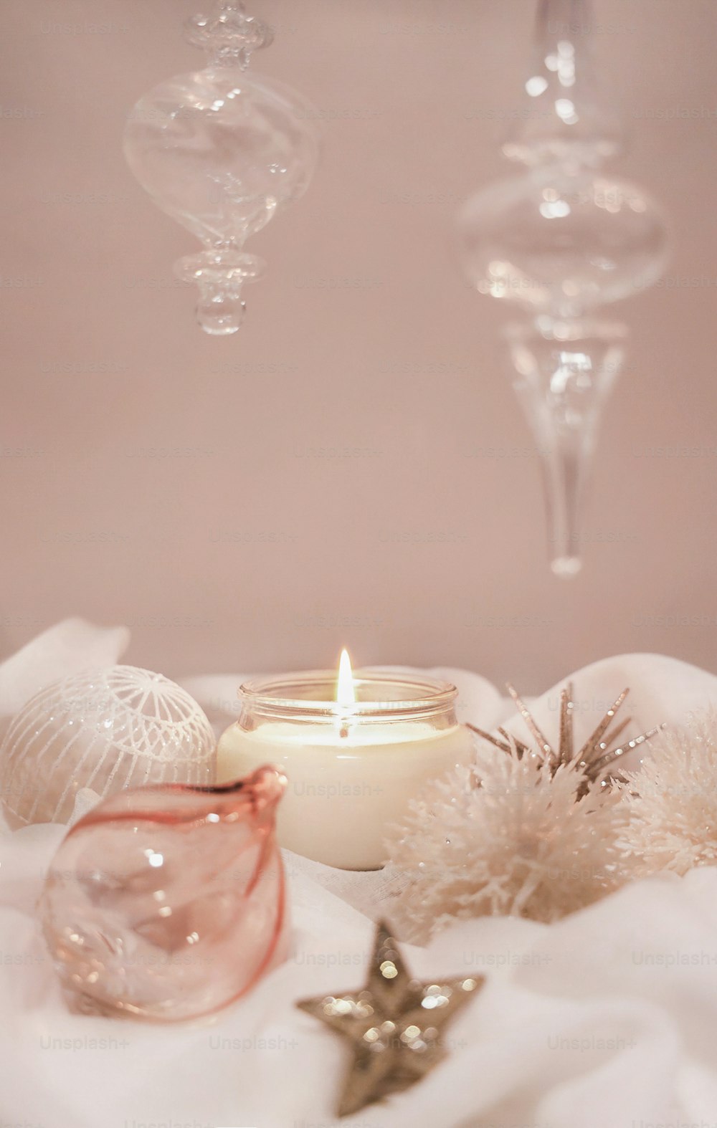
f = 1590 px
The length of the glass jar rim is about 79 mm.
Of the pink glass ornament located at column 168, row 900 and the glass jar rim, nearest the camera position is the pink glass ornament.
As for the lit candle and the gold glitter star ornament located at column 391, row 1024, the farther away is the lit candle.
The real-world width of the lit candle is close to 86 mm.
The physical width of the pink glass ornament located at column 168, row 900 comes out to 62 mm.
